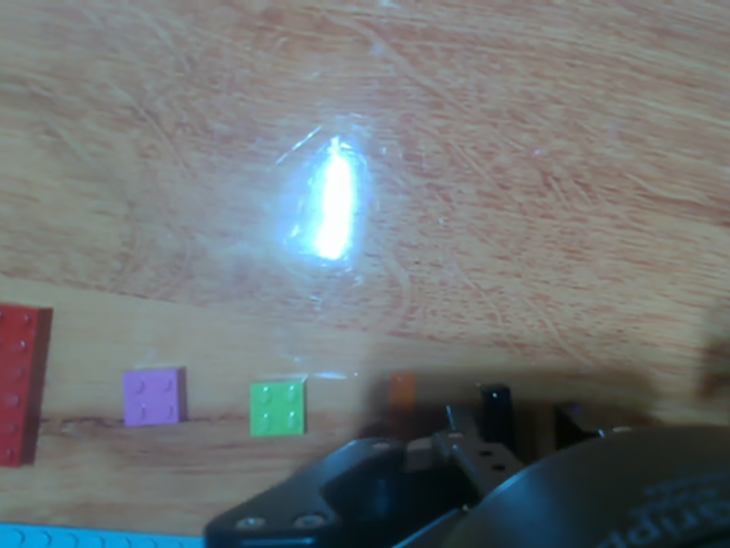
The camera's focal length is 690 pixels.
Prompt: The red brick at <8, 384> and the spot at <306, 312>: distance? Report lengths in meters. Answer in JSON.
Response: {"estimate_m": 0.090}

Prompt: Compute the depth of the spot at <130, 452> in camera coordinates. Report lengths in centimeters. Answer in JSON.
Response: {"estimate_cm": 22.2}

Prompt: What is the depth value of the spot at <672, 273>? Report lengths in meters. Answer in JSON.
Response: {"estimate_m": 0.224}

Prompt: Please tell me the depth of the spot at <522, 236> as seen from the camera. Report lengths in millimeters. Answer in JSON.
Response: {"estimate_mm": 224}

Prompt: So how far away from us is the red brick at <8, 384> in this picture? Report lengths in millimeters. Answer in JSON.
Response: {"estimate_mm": 213}

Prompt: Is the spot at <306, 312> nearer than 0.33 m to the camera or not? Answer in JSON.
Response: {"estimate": true}

